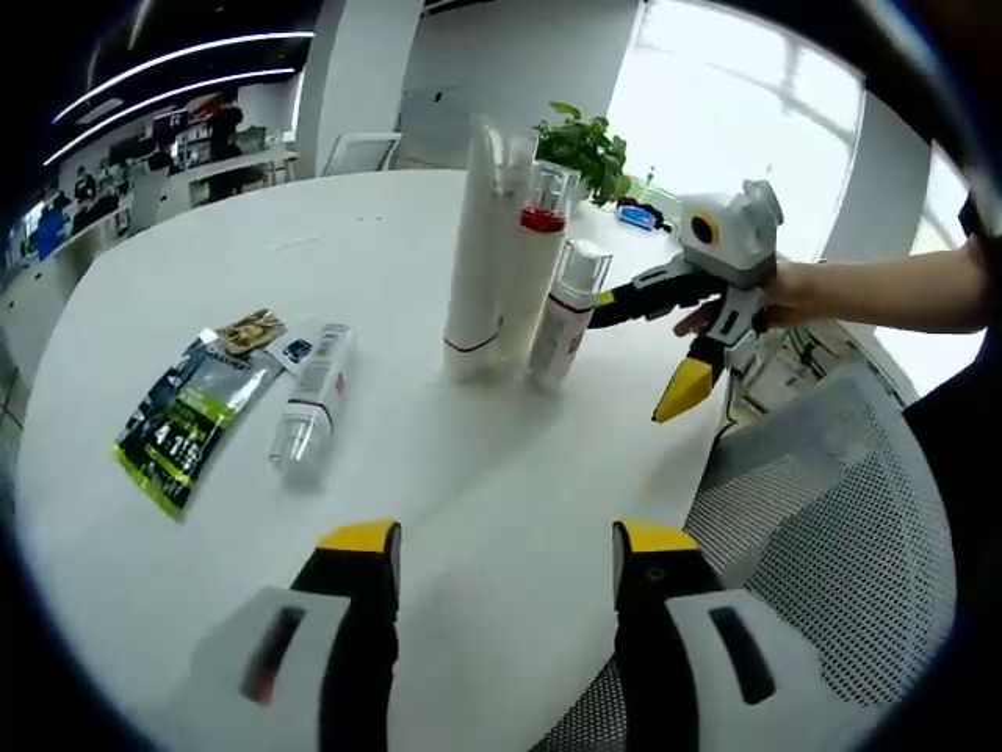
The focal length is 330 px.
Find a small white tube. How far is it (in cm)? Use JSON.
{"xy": [583, 267], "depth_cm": 20.0}
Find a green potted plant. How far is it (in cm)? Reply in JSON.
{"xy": [580, 144], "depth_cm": 74.0}
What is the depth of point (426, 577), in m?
0.146
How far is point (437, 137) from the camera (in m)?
2.664
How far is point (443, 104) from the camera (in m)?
2.426
